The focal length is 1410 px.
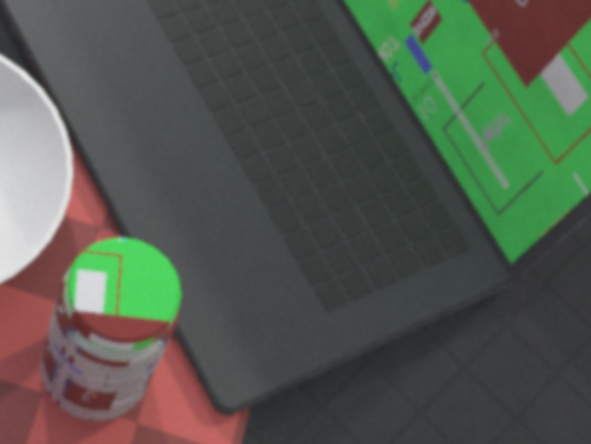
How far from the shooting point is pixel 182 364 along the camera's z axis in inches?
32.97

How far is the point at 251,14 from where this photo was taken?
94.8 cm

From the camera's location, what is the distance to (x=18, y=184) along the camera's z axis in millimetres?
851

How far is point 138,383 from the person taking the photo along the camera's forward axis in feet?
2.516

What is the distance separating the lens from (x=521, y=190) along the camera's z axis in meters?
0.878

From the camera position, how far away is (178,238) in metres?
0.860

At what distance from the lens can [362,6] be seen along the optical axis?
95.0 cm

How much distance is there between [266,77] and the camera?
36.54 inches

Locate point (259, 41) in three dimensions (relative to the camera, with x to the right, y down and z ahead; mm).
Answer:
(-24, -121, 941)

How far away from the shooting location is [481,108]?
0.887 metres
